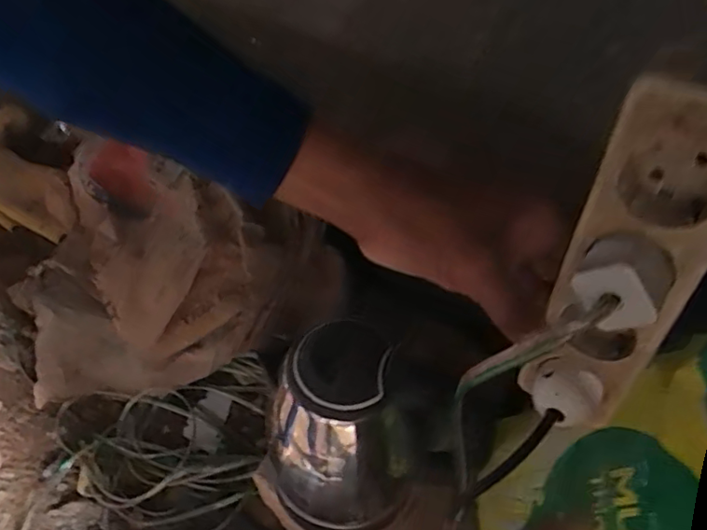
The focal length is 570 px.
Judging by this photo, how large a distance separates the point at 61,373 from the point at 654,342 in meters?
1.047

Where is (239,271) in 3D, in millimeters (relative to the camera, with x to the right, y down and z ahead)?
(-192, 10, 951)

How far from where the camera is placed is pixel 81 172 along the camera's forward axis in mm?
1130

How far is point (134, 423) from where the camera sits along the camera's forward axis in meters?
0.983

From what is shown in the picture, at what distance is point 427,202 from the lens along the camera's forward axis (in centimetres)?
29.6

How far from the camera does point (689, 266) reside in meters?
0.244

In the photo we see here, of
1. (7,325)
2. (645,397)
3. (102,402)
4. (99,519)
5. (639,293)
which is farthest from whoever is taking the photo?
(7,325)

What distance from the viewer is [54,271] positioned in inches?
47.88

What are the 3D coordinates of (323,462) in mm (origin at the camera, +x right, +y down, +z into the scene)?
(-29, 190, 547)

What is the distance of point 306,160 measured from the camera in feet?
0.948

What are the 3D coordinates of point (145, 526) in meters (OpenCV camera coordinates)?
(-0.321, 0.405, 0.877)

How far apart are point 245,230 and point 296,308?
156mm

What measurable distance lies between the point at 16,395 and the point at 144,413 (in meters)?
0.266

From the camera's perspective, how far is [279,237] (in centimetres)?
98.5

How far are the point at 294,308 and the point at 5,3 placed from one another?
0.728 metres

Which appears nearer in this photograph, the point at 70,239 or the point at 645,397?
the point at 645,397

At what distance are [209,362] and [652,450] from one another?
2.317 ft

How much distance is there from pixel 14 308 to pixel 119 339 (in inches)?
12.23

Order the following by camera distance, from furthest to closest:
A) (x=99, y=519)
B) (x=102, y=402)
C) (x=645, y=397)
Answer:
(x=102, y=402)
(x=99, y=519)
(x=645, y=397)

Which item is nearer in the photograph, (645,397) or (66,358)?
(645,397)

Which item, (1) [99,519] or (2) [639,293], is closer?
(2) [639,293]

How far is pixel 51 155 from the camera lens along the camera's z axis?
165.3 centimetres

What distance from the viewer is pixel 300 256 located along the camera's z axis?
98.7 centimetres
